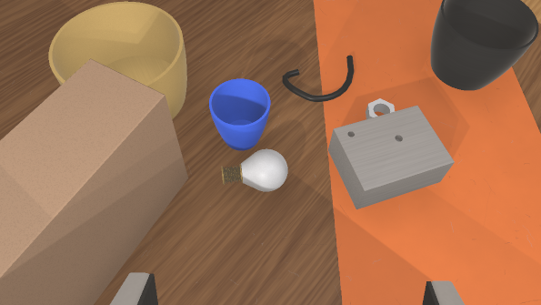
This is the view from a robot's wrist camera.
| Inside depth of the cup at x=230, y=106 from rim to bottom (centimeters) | 5 |
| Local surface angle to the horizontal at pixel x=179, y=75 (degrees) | 87 |
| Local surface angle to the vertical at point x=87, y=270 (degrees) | 0 |
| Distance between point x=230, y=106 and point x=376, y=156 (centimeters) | 14 |
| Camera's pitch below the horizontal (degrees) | 59 |
